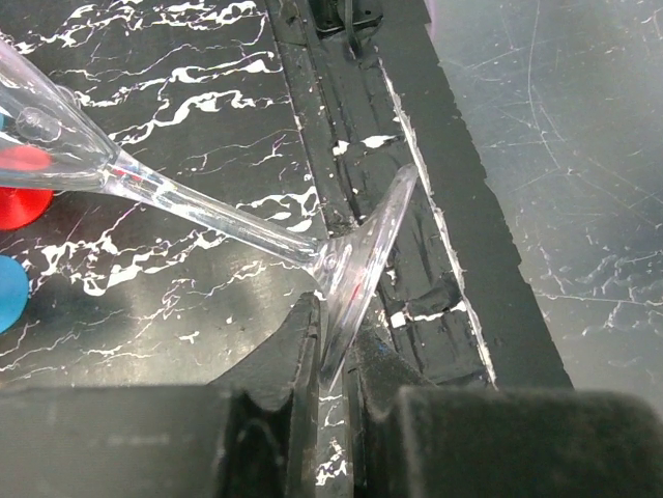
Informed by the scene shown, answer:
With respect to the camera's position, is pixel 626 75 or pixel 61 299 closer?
pixel 61 299

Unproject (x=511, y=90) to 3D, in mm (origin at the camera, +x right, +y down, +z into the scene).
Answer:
(170, -149, 420)

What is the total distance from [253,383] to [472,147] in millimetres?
371

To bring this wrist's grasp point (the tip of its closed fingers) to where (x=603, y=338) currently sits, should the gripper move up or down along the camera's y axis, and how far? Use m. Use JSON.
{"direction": "down", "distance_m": 0.051}

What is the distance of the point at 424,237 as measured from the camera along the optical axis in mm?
381

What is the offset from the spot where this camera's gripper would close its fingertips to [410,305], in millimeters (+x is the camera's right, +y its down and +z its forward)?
(65, 27, 215)

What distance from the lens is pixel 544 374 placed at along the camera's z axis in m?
0.338

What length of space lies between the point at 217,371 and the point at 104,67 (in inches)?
13.12

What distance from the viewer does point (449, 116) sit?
41.3cm

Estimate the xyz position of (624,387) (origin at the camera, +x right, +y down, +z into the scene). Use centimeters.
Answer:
(22.2, 10.5, 33.1)

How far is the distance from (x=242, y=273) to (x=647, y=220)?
0.347 metres

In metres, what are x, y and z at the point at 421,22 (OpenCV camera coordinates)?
(0.091, -0.229, 0.450)

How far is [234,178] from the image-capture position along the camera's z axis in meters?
0.410

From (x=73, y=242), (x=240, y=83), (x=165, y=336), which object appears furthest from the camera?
(x=240, y=83)

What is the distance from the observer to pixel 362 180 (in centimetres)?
40.4

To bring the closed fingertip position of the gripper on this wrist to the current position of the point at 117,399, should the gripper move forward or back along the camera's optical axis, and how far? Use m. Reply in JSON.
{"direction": "back", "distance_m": 0.116}

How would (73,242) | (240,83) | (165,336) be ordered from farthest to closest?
(240,83) → (73,242) → (165,336)

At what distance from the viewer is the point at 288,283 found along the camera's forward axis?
0.376 m

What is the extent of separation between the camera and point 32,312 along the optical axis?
0.382 metres

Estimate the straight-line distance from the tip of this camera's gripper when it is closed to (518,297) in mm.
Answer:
257

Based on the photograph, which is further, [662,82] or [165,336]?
[662,82]

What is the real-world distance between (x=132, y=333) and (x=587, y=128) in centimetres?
43.9

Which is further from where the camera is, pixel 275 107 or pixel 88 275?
pixel 275 107

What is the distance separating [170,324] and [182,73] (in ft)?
0.828

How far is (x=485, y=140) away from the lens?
1.324ft

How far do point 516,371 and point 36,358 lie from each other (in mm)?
387

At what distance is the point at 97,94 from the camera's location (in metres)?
0.449
